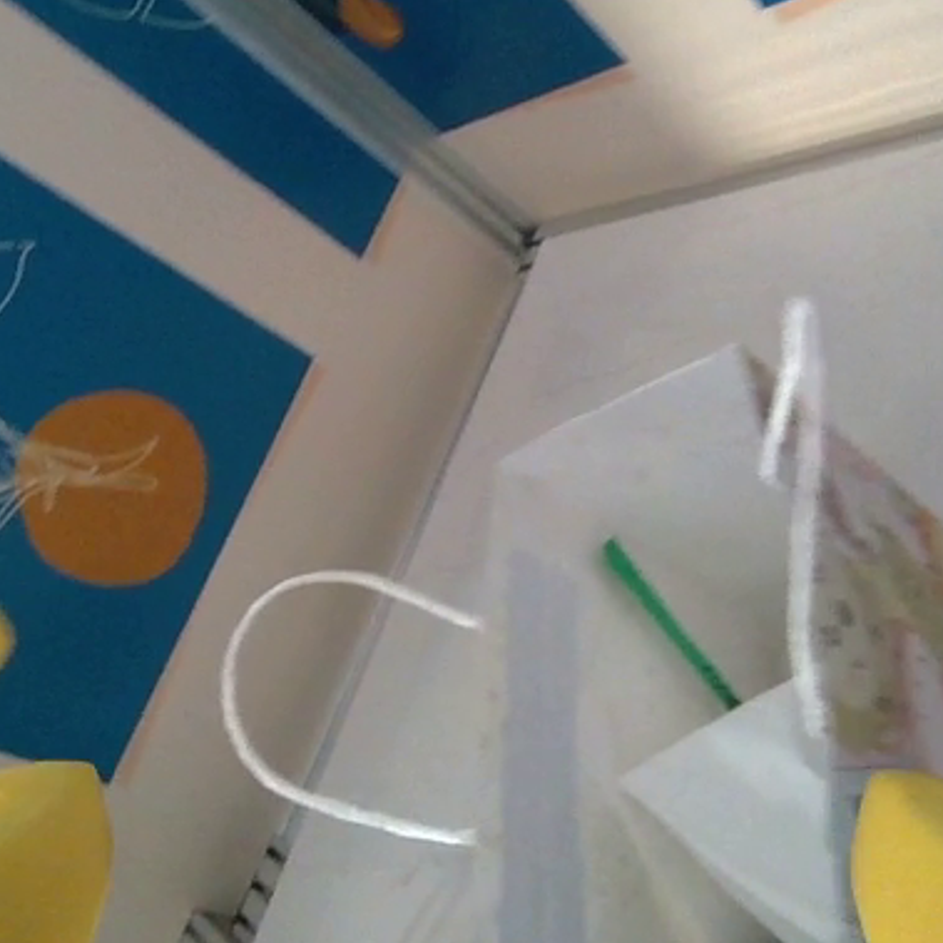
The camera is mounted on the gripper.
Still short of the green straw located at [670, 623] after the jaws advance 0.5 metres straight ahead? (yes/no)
no

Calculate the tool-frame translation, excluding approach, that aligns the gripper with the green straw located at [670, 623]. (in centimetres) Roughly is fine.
It's 8 centimetres to the right and 18 centimetres down.

